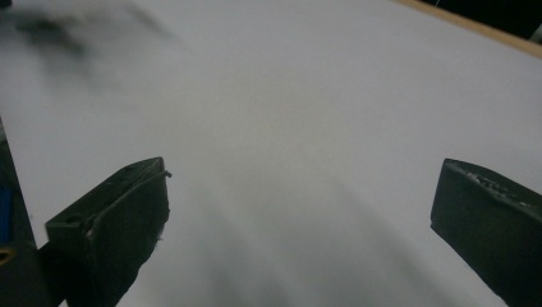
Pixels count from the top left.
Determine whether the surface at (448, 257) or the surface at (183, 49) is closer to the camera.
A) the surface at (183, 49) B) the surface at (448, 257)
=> B)
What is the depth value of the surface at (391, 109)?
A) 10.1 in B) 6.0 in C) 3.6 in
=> A)
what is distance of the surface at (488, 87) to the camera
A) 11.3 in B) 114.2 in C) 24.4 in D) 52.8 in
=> A)
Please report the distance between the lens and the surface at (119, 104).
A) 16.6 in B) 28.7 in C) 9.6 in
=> C)
